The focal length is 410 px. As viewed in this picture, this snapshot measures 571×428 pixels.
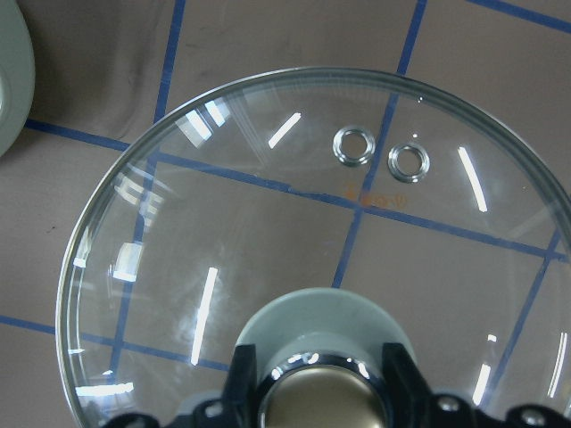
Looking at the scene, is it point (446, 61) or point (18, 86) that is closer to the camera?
point (18, 86)

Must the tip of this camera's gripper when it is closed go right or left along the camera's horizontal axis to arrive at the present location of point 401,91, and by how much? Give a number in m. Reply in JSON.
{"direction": "right", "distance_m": 0.039}

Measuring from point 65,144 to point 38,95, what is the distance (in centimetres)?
5.5

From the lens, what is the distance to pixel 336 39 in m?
0.426

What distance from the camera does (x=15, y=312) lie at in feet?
1.603

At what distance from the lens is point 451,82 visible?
1.439 feet

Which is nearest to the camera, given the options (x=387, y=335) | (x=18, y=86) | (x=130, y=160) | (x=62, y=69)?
(x=387, y=335)

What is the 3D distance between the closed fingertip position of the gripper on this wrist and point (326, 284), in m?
0.319

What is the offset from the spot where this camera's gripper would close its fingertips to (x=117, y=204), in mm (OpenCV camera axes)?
(-94, -63, 38)

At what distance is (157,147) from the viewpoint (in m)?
0.192

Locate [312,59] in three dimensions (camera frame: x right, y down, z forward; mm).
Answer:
(23, -159, 430)

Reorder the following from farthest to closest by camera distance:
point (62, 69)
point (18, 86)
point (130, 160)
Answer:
point (62, 69) → point (18, 86) → point (130, 160)

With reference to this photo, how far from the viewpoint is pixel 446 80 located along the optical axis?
1.437ft

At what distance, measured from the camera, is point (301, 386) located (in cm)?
12.6

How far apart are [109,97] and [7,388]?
389mm

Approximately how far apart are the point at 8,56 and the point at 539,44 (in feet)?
1.691

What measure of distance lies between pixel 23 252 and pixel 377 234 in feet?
1.326

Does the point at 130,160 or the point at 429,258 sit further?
the point at 429,258

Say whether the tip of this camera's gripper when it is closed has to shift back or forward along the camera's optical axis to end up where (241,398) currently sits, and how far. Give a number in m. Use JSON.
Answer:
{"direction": "back", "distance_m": 0.042}

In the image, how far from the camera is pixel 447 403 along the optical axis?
10.9 cm

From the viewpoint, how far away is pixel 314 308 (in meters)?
0.150

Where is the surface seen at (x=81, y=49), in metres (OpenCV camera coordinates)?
(-0.215, -0.166, 0.422)

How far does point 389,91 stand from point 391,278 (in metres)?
0.316

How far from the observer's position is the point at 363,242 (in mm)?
462

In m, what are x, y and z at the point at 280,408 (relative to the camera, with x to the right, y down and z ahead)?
(-0.003, 0.060, 0.125)

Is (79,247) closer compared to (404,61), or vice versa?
(79,247)

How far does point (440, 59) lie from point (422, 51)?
0.069 ft
